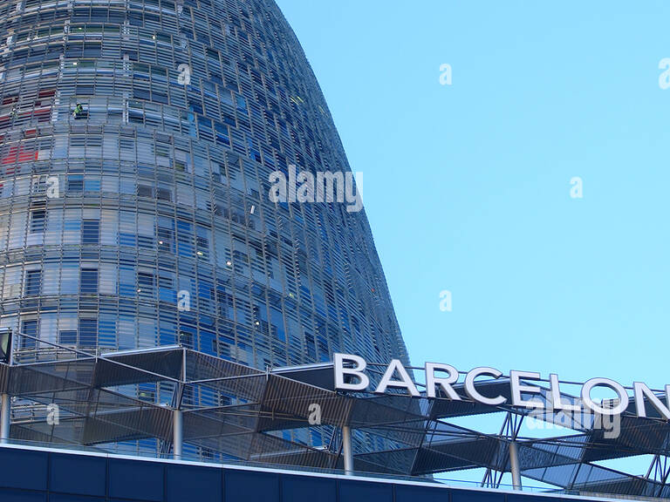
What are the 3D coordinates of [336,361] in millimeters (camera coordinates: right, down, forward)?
(59, 5138, 75643)

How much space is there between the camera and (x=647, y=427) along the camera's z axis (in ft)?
261

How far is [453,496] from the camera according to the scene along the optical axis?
71.4 metres

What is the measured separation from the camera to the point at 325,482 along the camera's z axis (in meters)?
70.5

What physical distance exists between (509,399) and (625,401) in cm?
547

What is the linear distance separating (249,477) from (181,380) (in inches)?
292

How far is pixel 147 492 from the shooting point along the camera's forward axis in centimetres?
6849

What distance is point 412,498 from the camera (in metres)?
70.9

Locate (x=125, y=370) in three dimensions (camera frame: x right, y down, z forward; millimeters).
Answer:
(-9940, 5683, 76844)

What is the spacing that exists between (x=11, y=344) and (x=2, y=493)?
10.9 meters

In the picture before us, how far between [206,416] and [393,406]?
911 centimetres

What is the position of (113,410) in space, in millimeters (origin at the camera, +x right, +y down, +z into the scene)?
(-10852, 7855, 79612)

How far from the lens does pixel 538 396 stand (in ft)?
254

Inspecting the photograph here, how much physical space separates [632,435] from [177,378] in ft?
73.6

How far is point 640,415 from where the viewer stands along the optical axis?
77538mm

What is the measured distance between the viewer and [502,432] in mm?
78348

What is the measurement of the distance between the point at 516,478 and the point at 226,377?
46.8 feet

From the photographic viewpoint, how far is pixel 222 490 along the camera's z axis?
228 ft
